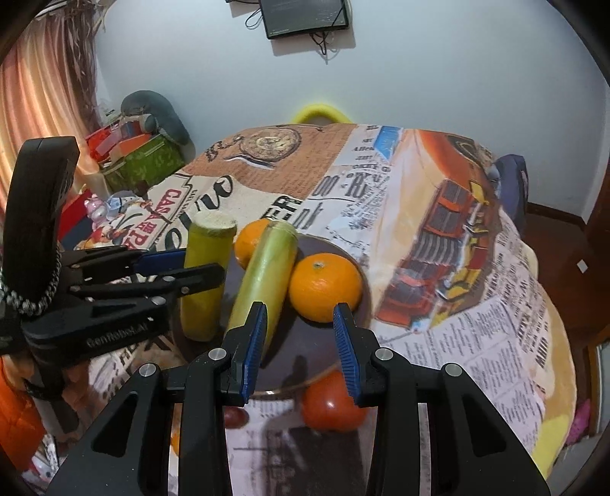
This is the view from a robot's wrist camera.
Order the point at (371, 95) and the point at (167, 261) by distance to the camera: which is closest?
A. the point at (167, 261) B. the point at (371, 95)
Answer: A. the point at (167, 261)
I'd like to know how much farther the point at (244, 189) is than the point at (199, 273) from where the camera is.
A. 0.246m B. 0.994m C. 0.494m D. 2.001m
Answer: A. 0.246m
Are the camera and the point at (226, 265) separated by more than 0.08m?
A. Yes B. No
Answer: A. Yes
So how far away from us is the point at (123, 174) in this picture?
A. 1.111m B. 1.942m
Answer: A. 1.111m
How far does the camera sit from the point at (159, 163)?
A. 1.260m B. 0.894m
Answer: A. 1.260m
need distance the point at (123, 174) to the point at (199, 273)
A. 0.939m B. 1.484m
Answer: B. 1.484m
